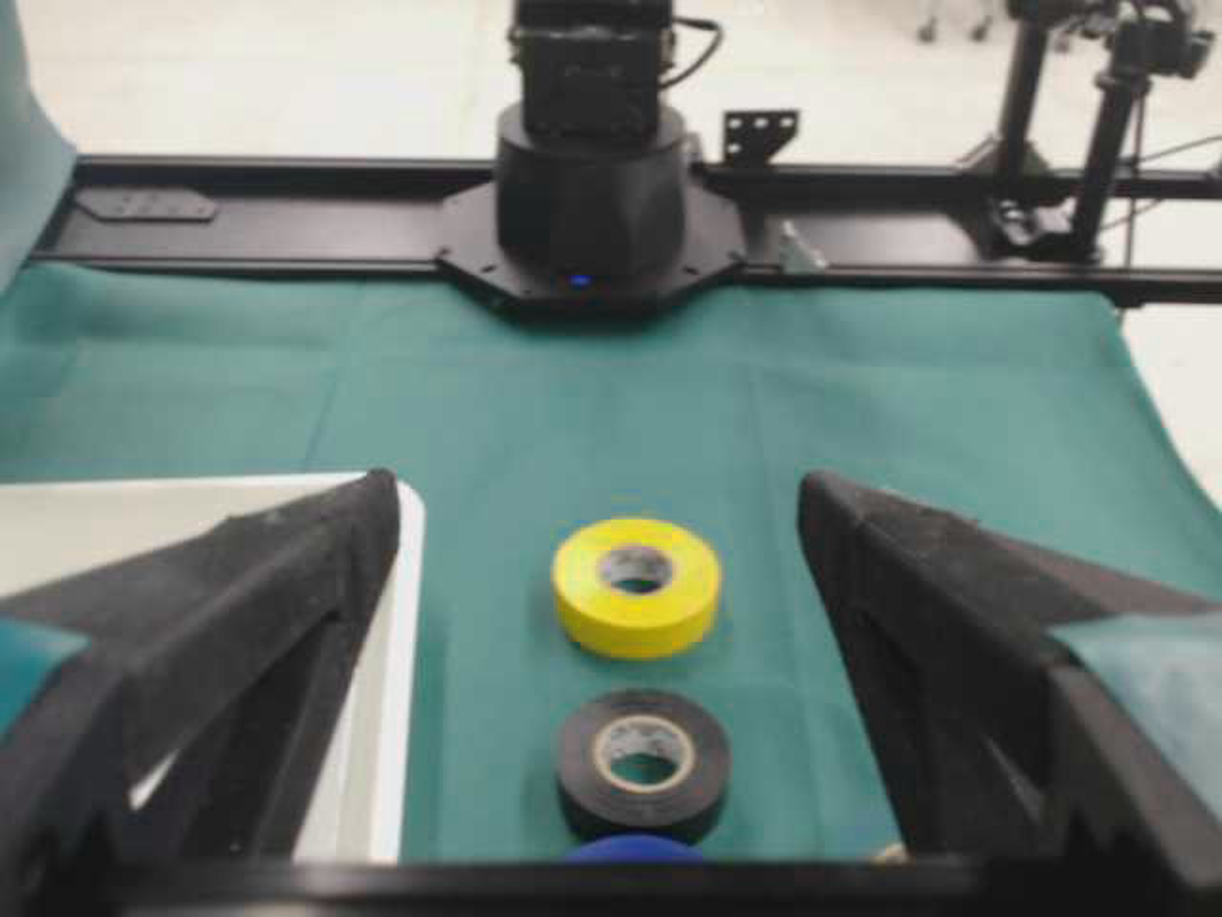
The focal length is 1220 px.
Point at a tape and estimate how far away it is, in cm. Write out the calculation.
Position in the image: (638, 581)
Edge pixels: (554, 590), (718, 590)
Size in the image = 718 - 554 = 164 px
True size ≈ 7.2 cm
Distance from the camera = focal length × true size / size in the image = 1220 × 7.2 / 164 = 53.6 cm
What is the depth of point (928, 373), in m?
0.72
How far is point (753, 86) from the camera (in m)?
3.19
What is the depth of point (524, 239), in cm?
77.0
